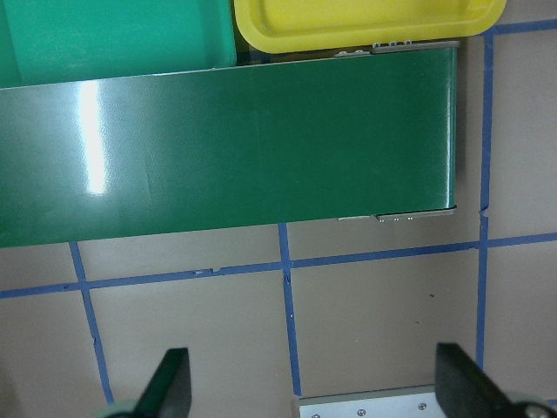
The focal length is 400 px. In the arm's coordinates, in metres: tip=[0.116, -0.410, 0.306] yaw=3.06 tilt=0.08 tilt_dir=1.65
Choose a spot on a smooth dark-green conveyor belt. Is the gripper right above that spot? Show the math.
Smooth dark-green conveyor belt: pixel (226, 148)
Where the gripper would land: (289, 220)
Gap right in the image: about -0.058 m
Gap up in the image: about 0.074 m
Image right, in the arm's axes = (cos(yaw), sin(yaw)) = (cos(3.06), sin(3.06)) = (-0.997, 0.082)
Image up, in the arm's axes = (-sin(yaw), cos(yaw)) = (-0.082, -0.997)
Move = gap right * image right + gap up * image up = -0.058 * (-0.997, 0.082) + 0.074 * (-0.082, -0.997) = (0.052, -0.079) m
Goal = tip + move = (0.116, -0.410) + (0.052, -0.079) = (0.168, -0.489) m
Distance to move = sqrt(0.052^2 + (-0.079)^2) = 0.095 m
Lined up (within 0.02 m)? 0.095 >= 0.02, so no
